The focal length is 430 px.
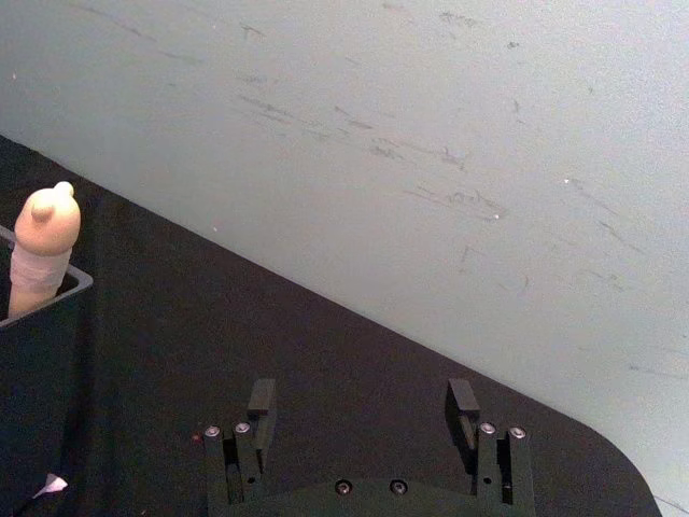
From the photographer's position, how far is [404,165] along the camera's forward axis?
0.389m

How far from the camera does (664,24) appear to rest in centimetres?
30.0

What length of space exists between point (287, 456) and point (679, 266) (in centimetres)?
34.7

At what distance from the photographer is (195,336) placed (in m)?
0.336

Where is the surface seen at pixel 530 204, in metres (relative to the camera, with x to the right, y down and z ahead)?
(0.164, -0.048, 0.368)

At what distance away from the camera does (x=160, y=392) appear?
0.928 feet

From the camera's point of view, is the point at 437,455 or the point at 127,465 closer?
the point at 127,465

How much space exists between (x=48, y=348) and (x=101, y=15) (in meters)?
0.411

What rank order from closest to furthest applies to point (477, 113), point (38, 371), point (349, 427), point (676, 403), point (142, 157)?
point (38, 371), point (349, 427), point (477, 113), point (676, 403), point (142, 157)

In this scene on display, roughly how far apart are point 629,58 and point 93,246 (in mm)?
468

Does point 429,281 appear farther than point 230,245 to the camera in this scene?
No

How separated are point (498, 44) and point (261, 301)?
0.983ft

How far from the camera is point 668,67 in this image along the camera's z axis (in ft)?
1.008

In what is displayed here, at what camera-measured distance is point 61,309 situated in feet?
0.505

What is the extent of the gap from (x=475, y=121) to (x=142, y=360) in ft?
1.058

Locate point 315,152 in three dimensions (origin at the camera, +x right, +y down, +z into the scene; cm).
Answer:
(-2.5, -10.3, 40.9)

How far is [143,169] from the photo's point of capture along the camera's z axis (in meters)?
0.475

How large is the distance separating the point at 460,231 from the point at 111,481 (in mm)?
323

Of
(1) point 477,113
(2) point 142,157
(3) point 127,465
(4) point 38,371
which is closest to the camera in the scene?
(4) point 38,371

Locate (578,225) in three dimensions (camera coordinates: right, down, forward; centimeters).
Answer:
(20.3, -2.9, 36.2)

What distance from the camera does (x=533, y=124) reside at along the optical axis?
1.135ft

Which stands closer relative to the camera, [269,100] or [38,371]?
[38,371]

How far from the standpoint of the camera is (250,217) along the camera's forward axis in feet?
1.495
